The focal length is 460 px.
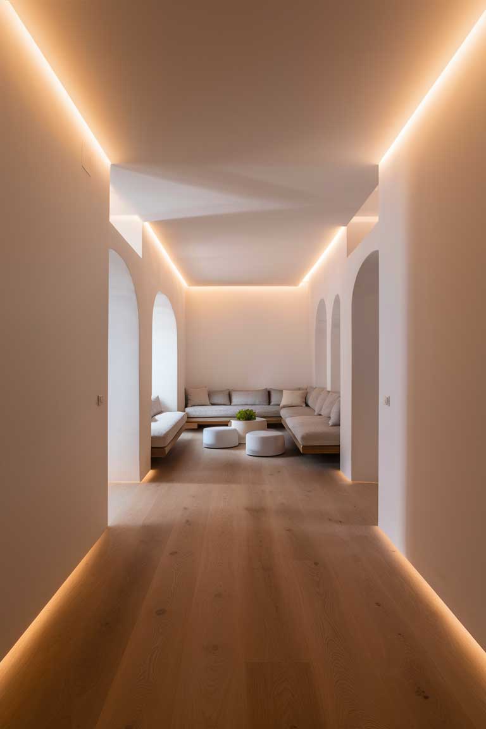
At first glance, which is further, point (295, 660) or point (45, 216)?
point (45, 216)

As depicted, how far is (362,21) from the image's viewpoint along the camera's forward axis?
2.12 meters

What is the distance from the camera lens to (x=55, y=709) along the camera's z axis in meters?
1.72

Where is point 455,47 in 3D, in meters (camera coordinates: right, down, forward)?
(1.05, -1.57, 2.29)

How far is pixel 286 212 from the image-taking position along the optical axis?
4.80 meters

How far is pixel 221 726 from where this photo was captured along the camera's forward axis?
1.64m

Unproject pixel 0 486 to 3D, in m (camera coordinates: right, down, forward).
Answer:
(-1.01, 0.51, 1.93)

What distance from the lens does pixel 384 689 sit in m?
1.83

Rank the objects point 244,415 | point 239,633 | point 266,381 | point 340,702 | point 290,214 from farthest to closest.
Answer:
point 266,381 > point 244,415 > point 290,214 > point 239,633 > point 340,702

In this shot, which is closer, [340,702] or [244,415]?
[340,702]

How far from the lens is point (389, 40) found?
2248mm

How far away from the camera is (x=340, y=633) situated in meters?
2.22

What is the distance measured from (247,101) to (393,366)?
1.98 meters

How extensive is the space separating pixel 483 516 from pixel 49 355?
87.9 inches

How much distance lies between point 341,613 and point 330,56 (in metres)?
2.87

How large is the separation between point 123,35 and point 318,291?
19.7 feet

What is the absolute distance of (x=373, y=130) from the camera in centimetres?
312

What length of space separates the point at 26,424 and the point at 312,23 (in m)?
2.29

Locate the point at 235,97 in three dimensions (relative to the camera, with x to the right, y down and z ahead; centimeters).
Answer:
(-5, -157, 272)

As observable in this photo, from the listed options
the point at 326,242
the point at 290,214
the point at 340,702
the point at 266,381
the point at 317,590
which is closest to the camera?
the point at 340,702

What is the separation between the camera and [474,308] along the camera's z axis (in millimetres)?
2121

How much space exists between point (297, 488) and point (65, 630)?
2.91m
